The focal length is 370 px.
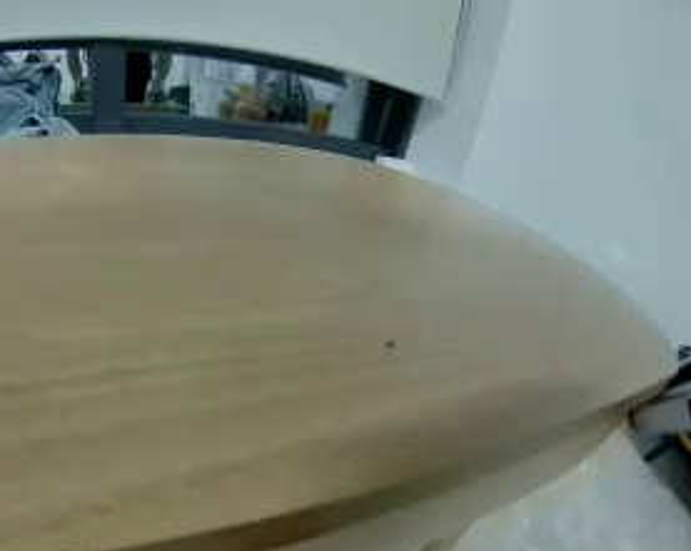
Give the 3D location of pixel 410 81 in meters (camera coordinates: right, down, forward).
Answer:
(0.204, -0.543, 1.115)

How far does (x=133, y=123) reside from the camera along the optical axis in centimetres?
89.8

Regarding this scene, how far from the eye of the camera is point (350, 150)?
4.301 ft

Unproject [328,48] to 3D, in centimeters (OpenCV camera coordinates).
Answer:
(-0.9, -58.1, 97.7)

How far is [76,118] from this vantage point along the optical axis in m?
0.793

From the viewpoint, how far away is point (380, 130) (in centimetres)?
140.0

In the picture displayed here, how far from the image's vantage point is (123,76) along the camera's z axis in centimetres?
78.4

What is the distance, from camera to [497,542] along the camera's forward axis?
0.596 metres

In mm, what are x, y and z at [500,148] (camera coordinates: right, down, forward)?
(470, -383, 1209)

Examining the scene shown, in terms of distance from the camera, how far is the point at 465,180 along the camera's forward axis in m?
1.200

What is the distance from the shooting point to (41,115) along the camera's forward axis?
1.852ft

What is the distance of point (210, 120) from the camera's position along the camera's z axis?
103.8 cm
